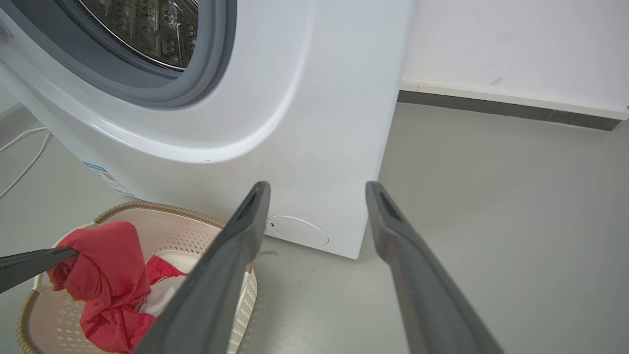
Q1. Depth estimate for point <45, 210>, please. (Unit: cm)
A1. 61.5 centimetres

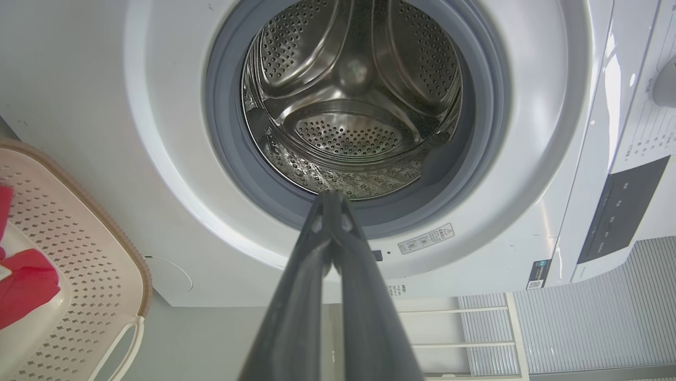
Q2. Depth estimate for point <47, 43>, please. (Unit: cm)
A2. 26.9 centimetres

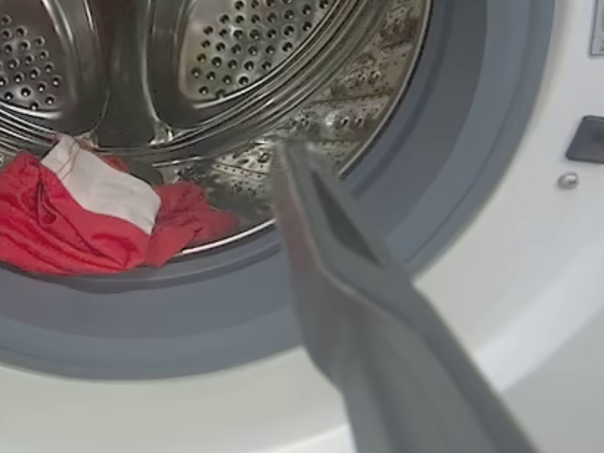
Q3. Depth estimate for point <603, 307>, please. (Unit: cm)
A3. 40.1 centimetres

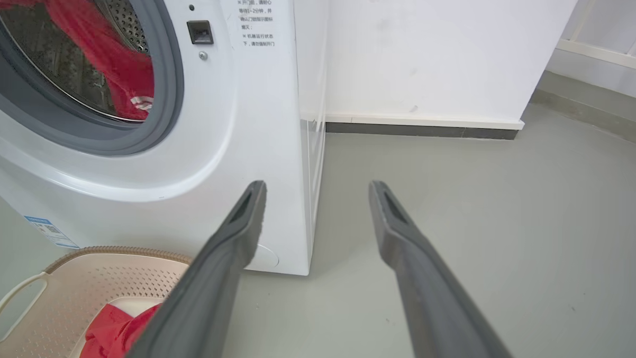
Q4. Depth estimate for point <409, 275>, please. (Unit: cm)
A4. 7.5 centimetres

